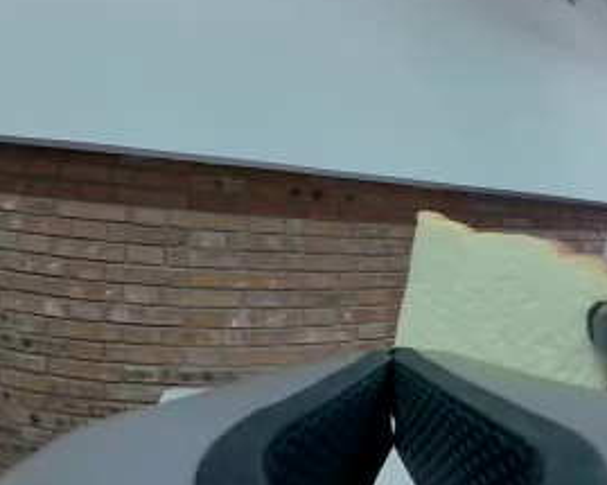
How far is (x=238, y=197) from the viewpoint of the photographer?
1.079 metres

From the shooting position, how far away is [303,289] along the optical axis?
1099 millimetres

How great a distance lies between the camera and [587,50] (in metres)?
1.370

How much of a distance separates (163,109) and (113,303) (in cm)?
56.6

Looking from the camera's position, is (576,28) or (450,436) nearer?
(450,436)

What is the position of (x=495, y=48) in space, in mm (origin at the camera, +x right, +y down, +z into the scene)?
(820, -864, 1189)

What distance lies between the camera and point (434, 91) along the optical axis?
3.590ft

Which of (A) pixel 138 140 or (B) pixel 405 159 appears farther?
(B) pixel 405 159

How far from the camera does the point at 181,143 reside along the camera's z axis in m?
0.918

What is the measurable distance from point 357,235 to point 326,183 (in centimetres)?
20.6

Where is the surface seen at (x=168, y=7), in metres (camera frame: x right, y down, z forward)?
(-0.456, -0.698, 0.916)

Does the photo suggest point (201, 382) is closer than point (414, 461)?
No

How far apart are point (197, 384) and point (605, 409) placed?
43.41 inches

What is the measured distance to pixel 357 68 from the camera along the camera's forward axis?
1.038 m

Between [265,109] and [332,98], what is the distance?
21.8cm

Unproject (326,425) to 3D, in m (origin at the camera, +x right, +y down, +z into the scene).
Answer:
(0.004, 0.047, 0.084)

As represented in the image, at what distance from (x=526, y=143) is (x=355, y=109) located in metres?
0.784

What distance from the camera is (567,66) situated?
1.299 metres

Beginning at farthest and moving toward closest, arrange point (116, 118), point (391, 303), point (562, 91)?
point (562, 91)
point (391, 303)
point (116, 118)

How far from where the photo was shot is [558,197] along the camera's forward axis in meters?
1.203

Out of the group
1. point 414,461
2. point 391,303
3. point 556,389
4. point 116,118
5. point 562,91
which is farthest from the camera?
point 562,91

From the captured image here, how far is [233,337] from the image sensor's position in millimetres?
1048

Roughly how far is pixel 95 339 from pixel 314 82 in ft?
3.311
